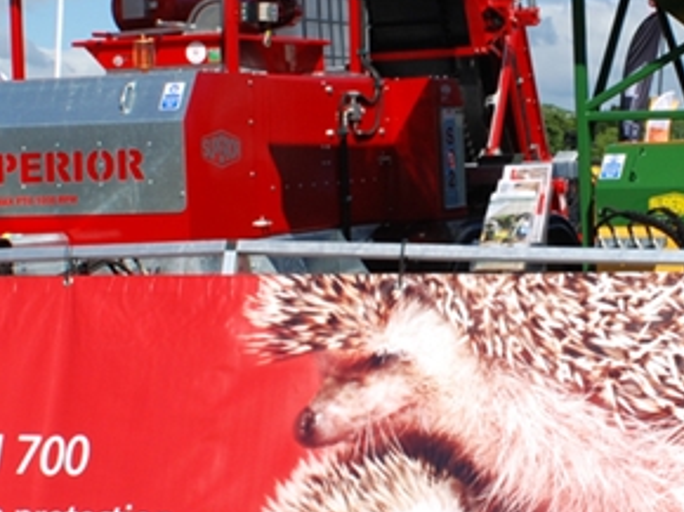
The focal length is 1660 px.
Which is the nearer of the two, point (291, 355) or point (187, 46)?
point (291, 355)

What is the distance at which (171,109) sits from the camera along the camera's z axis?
8395 mm

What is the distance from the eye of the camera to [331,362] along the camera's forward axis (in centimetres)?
483

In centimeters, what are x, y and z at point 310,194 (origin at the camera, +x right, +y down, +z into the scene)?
(-18, -35, 956)

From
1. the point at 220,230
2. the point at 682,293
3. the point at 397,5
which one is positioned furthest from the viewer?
the point at 397,5

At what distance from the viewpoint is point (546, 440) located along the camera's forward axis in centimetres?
460

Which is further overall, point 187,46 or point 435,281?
point 187,46

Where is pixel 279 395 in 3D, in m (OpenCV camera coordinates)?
(-0.18, 0.41, 4.87)

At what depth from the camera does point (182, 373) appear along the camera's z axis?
500 cm

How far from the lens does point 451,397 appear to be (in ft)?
15.4

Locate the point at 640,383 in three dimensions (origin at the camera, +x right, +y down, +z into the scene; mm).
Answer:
(814, 347, 4535)

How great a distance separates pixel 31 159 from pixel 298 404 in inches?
169

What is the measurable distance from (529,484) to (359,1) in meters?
6.46

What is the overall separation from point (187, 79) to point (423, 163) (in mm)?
2691

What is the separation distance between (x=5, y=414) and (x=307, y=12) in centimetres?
642

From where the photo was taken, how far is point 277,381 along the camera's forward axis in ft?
16.0

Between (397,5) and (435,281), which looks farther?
(397,5)

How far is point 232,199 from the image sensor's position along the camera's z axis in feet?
28.7

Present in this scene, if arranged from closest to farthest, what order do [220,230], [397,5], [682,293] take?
[682,293], [220,230], [397,5]

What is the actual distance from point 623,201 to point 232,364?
433 centimetres

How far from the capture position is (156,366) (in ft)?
16.5

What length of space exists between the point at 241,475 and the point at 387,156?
5.76 m

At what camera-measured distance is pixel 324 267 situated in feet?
30.8
